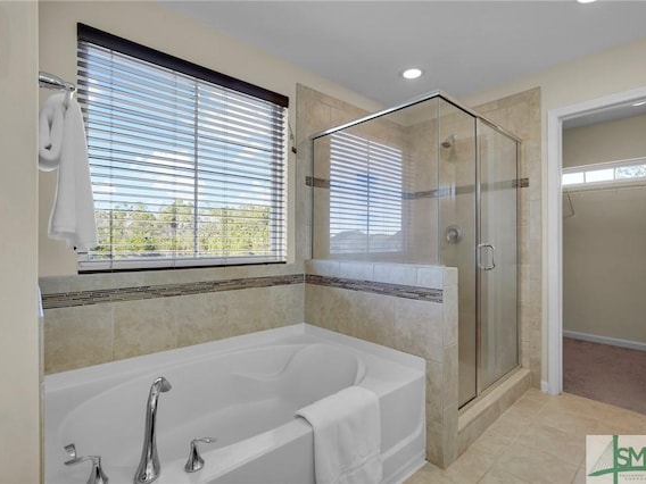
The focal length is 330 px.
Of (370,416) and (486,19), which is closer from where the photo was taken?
(370,416)

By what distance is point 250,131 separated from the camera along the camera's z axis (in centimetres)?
232

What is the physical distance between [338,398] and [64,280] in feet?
4.70

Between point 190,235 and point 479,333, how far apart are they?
1.98m

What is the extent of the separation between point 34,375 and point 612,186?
477 centimetres

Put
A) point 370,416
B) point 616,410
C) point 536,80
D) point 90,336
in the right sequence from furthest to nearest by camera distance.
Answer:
1. point 536,80
2. point 616,410
3. point 90,336
4. point 370,416

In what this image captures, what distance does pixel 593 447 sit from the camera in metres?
1.72

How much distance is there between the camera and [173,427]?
1.76 metres

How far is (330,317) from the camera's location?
2.36 metres

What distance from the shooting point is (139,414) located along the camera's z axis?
166 cm

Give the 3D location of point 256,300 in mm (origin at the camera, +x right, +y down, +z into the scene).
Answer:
(-457, 407, 2325)

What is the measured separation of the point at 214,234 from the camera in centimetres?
215

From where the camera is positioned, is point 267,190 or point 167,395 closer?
point 167,395

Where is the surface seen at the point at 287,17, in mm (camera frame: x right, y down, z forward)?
(-210, -1340, 1989)

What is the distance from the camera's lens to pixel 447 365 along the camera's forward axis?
1715 mm

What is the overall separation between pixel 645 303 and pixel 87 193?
475cm

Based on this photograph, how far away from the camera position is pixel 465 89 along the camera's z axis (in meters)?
2.81

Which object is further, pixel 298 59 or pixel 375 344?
pixel 298 59

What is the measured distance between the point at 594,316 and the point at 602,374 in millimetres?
1170

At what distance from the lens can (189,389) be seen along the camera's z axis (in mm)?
1869

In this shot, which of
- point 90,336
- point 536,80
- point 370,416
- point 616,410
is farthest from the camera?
point 536,80

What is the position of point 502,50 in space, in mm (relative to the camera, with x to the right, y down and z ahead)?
(1244, -1328, 2236)

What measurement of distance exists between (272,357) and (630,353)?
365 centimetres
